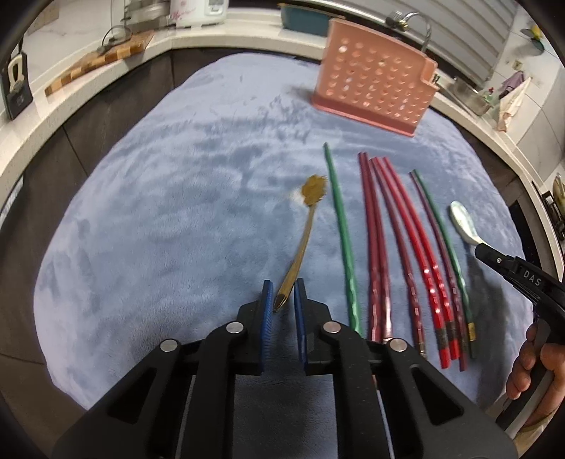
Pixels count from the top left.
In this picture, how far from the camera is the spot at (372, 333) (cm)? Just the number.
13.2
Tell me the distance from the viewpoint to the spot at (348, 320). Report lengths in cm. Just the number.
13.7
What is the depth value of the spot at (433, 232) (cm)? Just the number.
19.3
Please tell me whether the spot at (314, 189) or the spot at (269, 402) is farther from the camera.
spot at (314, 189)
How far does the camera sit from the spot at (119, 319) (cm)? Just the number.
10.8
How far does the camera sit from the spot at (196, 150) (cm)? Just the number.
19.1
Can you estimate how far the spot at (348, 320) is from the spot at (433, 232) (cm)? Just the number.
14.2
How far off is the spot at (119, 319) from the spot at (372, 333) (cm)? Just the number.
17.7
